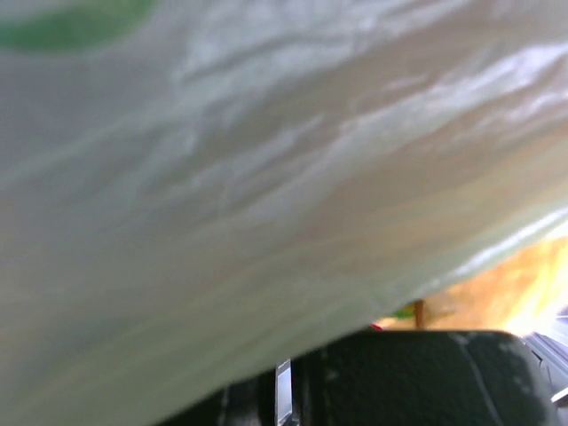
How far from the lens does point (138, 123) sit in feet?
0.271

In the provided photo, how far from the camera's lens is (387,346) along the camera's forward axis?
3.2 centimetres

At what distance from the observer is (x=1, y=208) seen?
7.4 cm

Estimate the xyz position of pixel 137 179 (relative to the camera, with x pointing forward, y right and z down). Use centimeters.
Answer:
(9.1, -4.0, -0.9)

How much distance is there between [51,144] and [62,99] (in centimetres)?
1.0

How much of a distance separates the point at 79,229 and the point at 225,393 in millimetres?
74

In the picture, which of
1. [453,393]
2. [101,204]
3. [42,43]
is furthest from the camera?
[101,204]

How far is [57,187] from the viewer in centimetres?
8.0

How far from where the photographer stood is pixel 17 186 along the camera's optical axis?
0.074 m

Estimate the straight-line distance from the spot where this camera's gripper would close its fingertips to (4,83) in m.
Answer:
0.109

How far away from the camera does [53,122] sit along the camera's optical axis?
0.070m

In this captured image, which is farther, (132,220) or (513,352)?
(132,220)

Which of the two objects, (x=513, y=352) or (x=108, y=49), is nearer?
(x=513, y=352)

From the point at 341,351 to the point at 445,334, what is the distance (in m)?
0.010

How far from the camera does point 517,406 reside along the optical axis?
0.029 meters

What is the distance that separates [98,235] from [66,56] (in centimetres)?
4.5

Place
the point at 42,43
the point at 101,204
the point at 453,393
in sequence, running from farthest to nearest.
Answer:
the point at 101,204
the point at 42,43
the point at 453,393

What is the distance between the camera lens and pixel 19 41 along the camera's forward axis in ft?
0.190

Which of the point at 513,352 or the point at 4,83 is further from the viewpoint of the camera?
the point at 4,83

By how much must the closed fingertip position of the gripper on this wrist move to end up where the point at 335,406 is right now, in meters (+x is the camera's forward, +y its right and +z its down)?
(-0.120, 0.006, -0.002)

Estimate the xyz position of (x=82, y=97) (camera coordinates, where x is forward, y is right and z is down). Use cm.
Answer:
(7.0, -4.2, -2.4)

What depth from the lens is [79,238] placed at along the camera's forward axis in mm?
89

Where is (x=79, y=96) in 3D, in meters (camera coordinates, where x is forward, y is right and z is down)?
(0.070, -0.042, -0.024)

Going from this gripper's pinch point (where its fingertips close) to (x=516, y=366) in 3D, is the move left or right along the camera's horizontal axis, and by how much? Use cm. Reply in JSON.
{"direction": "right", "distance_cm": 2.2}
